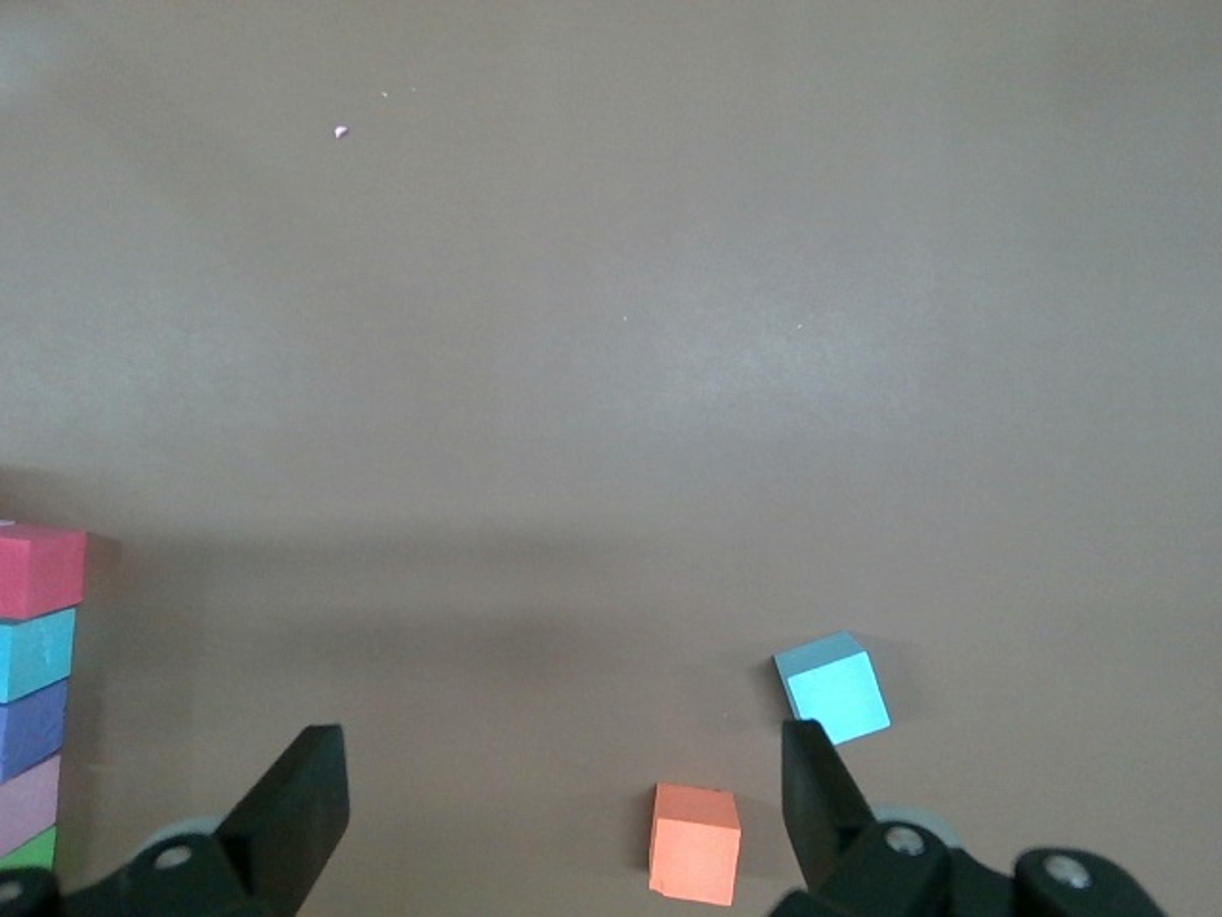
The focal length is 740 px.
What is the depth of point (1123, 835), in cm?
58.8
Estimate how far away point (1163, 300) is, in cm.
56.9
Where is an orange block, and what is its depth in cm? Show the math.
Location: (697, 831)
Edges: (652, 838), (737, 849)
Span in the image = sqrt((737 - 652)**2 + (849 - 838)**2) = 86 px
True span ~ 6.4 cm
Distance = focal length * true span / span in the image = 740 * 6.4 / 86 = 55.1 cm
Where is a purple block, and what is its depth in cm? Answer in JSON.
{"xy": [31, 721], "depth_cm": 58.0}
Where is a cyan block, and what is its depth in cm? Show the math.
Location: (829, 677)
Edges: (815, 640), (849, 737)
Span in the image = sqrt((849 - 815)**2 + (737 - 640)**2) = 103 px
True span ~ 7.5 cm
Distance = focal length * true span / span in the image = 740 * 7.5 / 103 = 53.9 cm
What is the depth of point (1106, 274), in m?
0.57
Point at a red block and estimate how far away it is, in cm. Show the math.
Location: (41, 558)
Edges: (42, 528), (42, 614)
Span in the image = 614 - 528 = 86 px
True span ~ 6.7 cm
Distance = focal length * true span / span in the image = 740 * 6.7 / 86 = 57.7 cm
